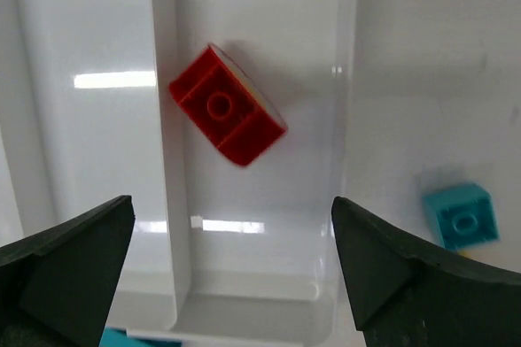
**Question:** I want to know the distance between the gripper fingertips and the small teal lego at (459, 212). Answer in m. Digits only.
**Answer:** 0.141

